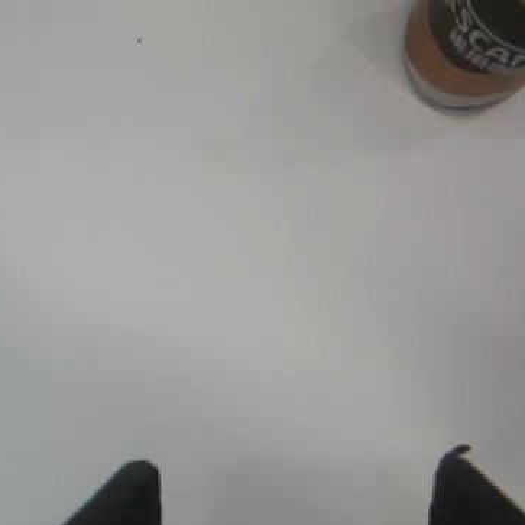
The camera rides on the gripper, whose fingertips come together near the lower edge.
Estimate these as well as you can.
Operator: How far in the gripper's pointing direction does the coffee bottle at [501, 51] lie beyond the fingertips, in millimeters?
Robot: about 172 mm
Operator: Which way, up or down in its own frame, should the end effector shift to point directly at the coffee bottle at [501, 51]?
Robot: up
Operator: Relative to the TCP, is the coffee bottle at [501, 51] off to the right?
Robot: yep
